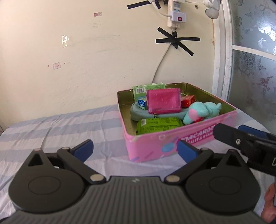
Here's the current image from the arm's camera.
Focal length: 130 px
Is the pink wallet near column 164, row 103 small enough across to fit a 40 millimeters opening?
no
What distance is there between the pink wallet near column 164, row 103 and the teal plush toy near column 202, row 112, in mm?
105 millimeters or so.
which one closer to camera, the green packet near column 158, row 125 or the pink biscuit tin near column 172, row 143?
The pink biscuit tin, I think.
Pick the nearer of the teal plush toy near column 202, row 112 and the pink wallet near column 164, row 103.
The teal plush toy is closer to the camera.
